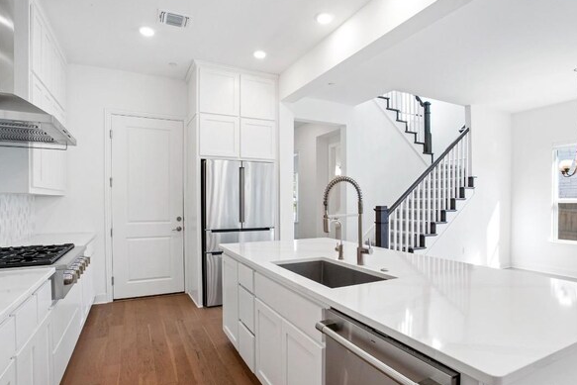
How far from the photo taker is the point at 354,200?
5.58 metres

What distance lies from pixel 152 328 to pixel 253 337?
5.29 feet

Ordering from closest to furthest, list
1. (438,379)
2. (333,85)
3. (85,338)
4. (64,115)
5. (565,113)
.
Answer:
(438,379)
(85,338)
(64,115)
(333,85)
(565,113)

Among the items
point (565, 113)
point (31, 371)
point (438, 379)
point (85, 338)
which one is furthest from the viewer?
point (565, 113)

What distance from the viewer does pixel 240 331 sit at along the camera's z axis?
2498 millimetres

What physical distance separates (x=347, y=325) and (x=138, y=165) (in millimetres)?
3823

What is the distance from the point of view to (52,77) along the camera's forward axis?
332 centimetres

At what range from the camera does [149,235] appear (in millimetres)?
4371

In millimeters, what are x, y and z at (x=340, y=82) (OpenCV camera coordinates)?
(703, -1463, 4568)

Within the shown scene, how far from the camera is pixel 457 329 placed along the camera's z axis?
3.29 feet

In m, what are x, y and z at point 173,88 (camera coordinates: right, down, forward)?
(-1.51, -1.37, 4.57)

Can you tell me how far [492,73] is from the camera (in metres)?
4.30

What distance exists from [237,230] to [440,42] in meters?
3.00

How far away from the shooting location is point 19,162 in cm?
265

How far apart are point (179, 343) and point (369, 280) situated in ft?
6.48

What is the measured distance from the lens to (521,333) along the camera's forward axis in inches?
38.3

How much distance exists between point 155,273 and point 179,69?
2.58 metres

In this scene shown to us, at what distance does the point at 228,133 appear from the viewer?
4157 mm

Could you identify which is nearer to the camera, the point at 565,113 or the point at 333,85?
the point at 333,85

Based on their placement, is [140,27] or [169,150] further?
[169,150]

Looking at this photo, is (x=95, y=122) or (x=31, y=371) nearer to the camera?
(x=31, y=371)

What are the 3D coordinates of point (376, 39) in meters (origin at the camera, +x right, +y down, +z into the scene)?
(0.70, -1.21, 2.69)

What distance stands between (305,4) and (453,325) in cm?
270
